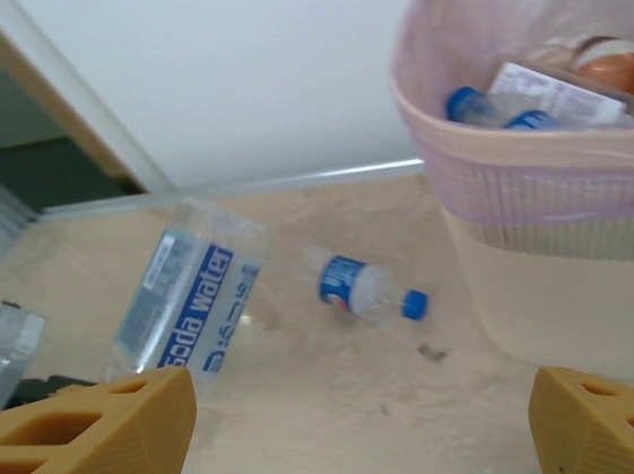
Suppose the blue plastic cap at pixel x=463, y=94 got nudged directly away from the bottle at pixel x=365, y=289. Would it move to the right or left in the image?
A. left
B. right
B.
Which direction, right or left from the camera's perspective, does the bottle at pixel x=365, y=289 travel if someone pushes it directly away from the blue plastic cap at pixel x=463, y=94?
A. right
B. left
B.
